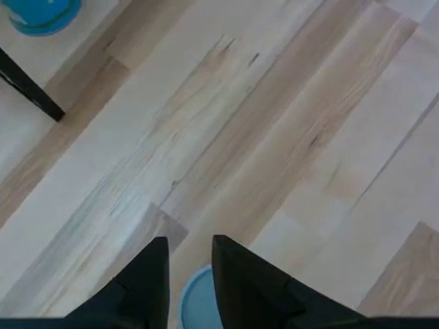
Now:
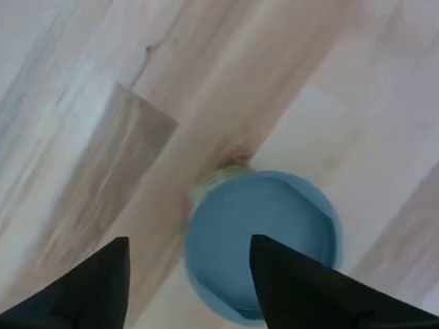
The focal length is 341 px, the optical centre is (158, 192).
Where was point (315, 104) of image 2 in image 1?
[283, 225]
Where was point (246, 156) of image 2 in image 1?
hidden
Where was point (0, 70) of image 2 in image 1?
[80, 191]
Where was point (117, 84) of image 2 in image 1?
[151, 203]
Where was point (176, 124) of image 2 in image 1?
[187, 231]
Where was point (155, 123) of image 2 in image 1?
[173, 230]
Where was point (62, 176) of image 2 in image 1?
[107, 261]
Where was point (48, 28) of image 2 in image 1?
[113, 168]
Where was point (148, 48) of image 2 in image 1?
[173, 183]
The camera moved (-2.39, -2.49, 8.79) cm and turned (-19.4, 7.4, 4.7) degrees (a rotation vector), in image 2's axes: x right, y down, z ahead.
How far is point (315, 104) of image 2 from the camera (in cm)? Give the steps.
In image 1: (283, 225)
Lens distortion: small
Corrected for the turn = (283, 225) rotated by (19.4, -7.4, -4.7) degrees = (235, 100)
Shift in x = 235 - 315 = -80 px
Pixels from centre = 235 - 158 = 77 px
Depth = (focal length × move right - pixels from centre × move ahead) / shift = (341 × (-2.39) - 77 × 8.79) / (-80) = (-814.99 - 676.83) / (-80) = -1491.82 / (-80) = 18.6 cm
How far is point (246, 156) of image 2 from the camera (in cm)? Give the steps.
In image 1: hidden, so can't triangulate
Depth ≈ 18.9 cm
